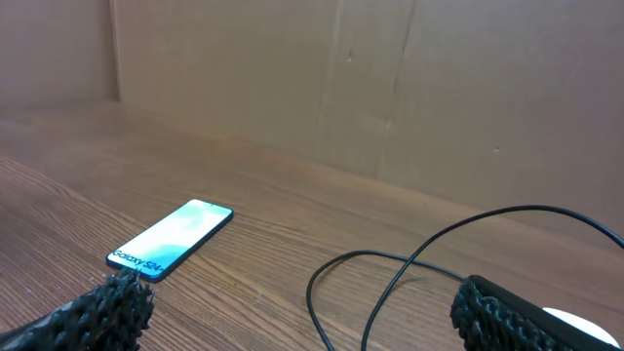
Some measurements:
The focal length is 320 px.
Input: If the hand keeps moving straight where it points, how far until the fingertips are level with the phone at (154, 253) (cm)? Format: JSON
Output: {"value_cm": 22.7}
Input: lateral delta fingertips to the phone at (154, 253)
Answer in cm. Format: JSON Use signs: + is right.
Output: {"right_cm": -18.5}
